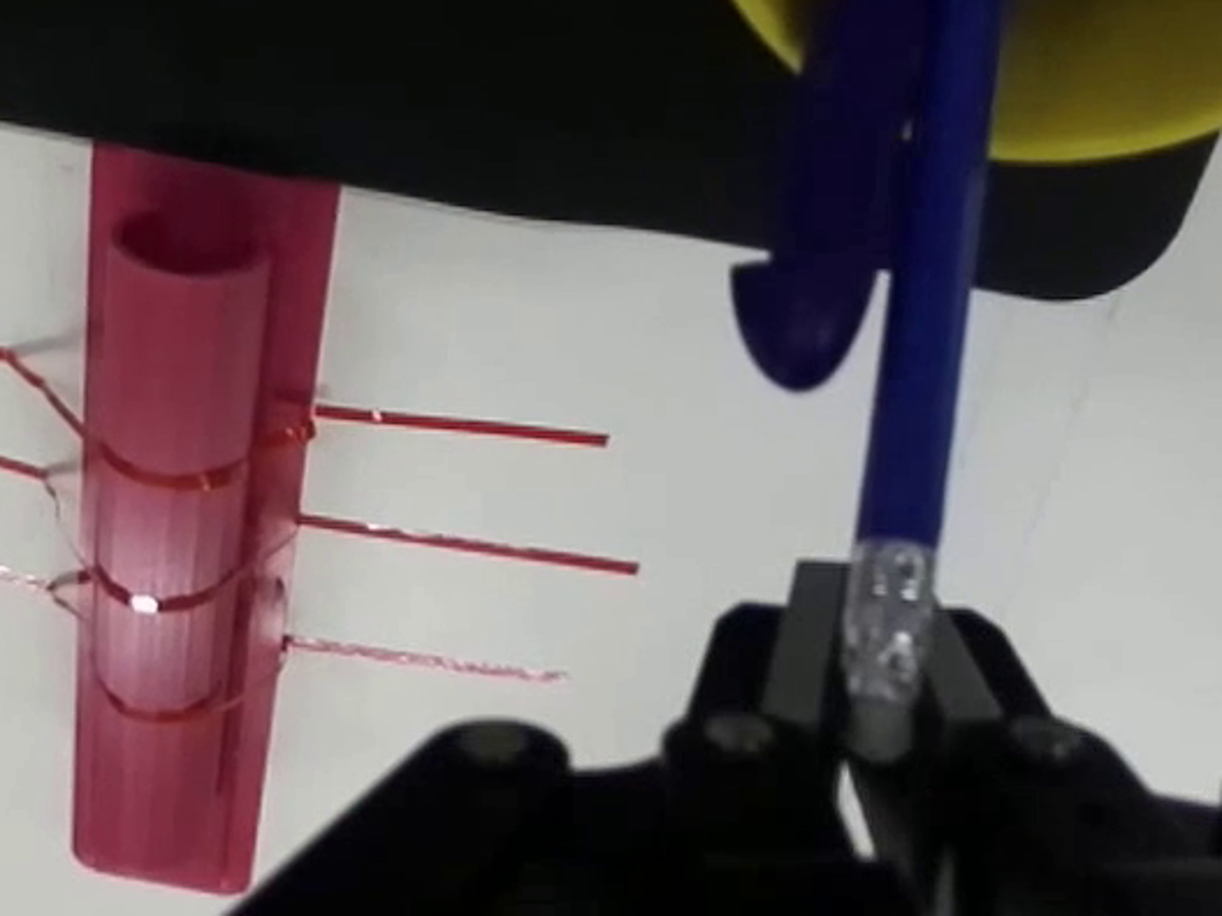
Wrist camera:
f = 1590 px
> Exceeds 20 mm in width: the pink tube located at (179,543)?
Yes
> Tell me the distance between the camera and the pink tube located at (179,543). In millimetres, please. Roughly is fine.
297 mm
